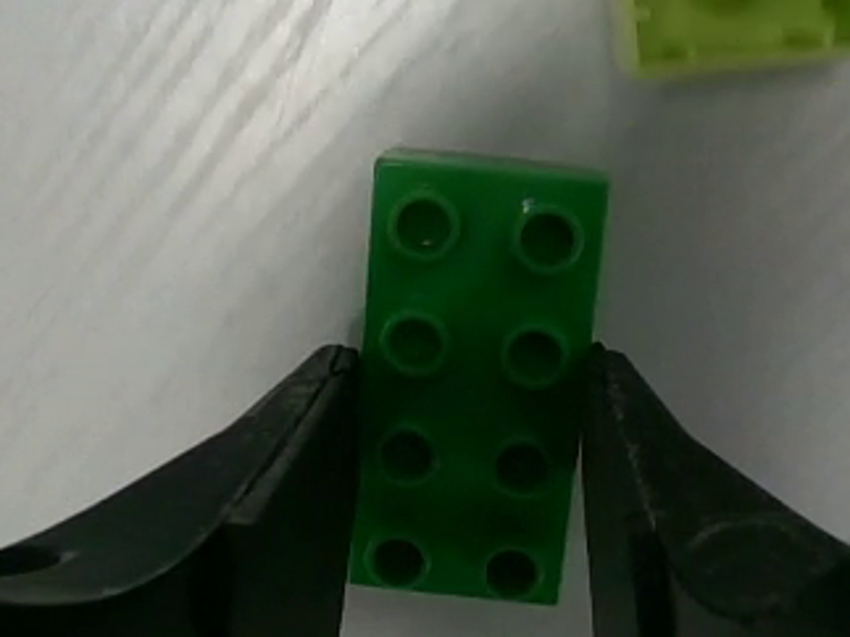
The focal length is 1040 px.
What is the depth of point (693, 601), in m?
0.06
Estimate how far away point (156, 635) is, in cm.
6.5
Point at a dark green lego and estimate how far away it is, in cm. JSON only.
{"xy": [485, 246], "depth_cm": 13.6}
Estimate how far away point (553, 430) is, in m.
0.14
